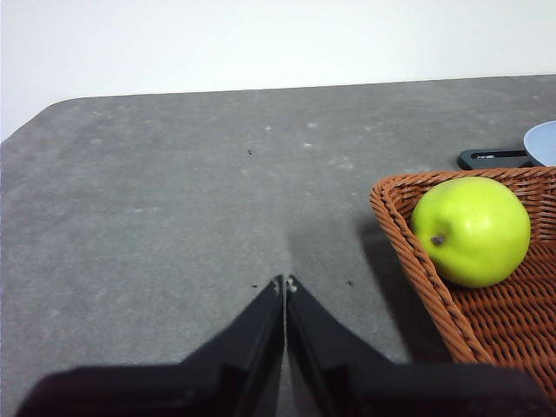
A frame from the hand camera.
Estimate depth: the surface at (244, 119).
About 60.7 cm.
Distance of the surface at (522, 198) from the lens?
About 32.1 cm.
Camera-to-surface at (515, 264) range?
About 24.7 cm.
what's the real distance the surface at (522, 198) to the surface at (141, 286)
About 31.1 cm.
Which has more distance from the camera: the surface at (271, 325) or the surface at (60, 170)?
The surface at (60, 170).
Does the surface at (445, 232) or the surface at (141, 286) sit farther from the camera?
The surface at (141, 286).
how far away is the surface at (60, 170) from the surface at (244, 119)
About 26.2 cm.
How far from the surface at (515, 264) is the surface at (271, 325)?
About 21.0 cm.
